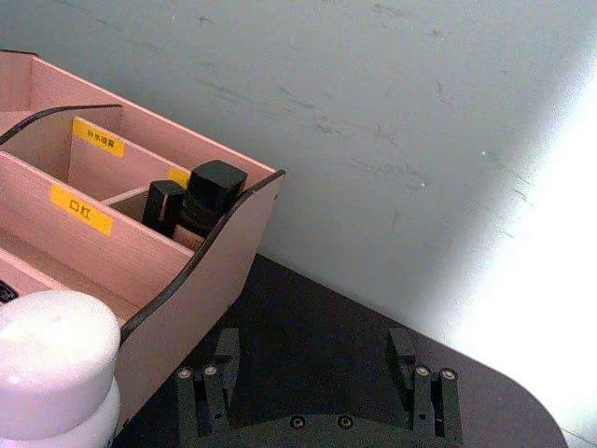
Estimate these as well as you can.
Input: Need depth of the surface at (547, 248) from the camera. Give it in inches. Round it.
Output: 14 in
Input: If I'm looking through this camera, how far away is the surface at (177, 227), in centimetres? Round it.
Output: 25 cm
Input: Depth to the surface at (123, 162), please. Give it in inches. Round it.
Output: 11 in
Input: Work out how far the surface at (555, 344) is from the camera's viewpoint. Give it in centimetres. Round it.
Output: 40 cm
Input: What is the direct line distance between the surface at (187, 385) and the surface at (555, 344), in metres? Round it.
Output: 0.42 m
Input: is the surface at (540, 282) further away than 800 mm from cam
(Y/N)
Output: N
